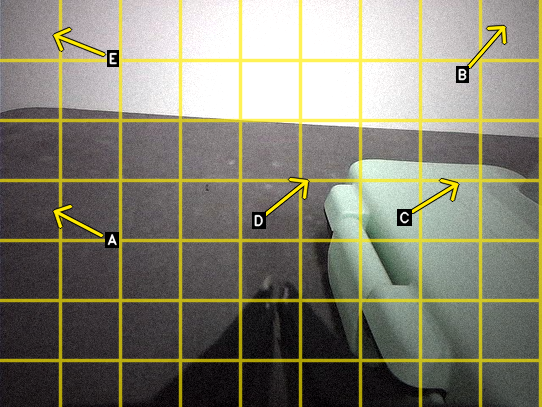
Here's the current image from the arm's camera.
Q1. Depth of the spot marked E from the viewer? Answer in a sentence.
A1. The z-distance from the camera to the spot marked E is 601 mm.

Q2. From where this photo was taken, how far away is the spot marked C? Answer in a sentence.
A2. From the viewpoint of this photo, the spot marked C is 322 mm away.

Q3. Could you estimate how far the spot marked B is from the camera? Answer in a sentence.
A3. The depth of the spot marked B is 669 mm.

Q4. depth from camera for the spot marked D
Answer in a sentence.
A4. The spot marked D lies at roughly 505 mm from the camera.

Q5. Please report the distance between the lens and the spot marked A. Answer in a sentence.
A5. The picture puts the spot marked A at a depth of 387 mm.

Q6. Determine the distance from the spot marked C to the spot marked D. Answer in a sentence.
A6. The estimated distance from the spot marked D to the spot marked C is 214 mm.

